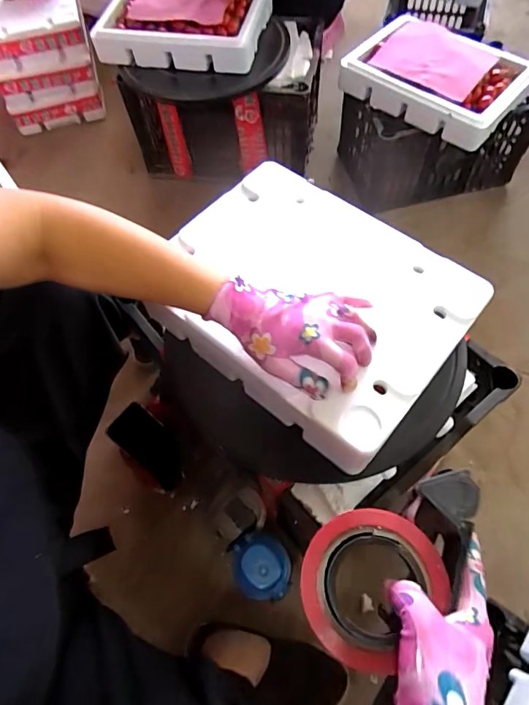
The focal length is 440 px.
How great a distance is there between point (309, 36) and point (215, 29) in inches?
11.18

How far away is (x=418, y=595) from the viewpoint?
30.9 cm

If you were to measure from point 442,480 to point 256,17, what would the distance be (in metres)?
1.080

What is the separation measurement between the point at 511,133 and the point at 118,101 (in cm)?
112.2

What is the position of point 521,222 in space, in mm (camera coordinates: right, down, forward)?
(640, -323, 1086)

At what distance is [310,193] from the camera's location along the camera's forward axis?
0.570m

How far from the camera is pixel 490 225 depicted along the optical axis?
108.2 centimetres

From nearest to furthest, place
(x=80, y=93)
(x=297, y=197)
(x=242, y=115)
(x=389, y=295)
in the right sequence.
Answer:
(x=389, y=295), (x=297, y=197), (x=242, y=115), (x=80, y=93)

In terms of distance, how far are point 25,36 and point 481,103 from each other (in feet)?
3.904

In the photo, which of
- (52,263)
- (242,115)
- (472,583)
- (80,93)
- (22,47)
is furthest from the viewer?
(80,93)

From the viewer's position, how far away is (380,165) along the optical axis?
122.3cm

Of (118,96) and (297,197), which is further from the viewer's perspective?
(118,96)

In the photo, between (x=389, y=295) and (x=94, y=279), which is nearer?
(x=94, y=279)

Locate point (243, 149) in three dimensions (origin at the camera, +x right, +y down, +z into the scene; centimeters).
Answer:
(-5.2, -51.0, 109.7)

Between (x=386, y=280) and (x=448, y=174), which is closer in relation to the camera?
(x=386, y=280)

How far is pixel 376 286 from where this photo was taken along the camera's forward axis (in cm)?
52.3

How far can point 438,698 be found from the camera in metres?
0.263

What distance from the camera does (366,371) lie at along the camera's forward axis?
454 mm

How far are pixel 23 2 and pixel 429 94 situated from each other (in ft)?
3.900

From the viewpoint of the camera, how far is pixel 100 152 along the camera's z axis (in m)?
1.432

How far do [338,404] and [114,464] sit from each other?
521mm

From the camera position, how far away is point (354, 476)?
489 mm

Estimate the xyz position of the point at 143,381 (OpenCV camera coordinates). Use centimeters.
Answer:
(-25.7, 6.1, 92.4)
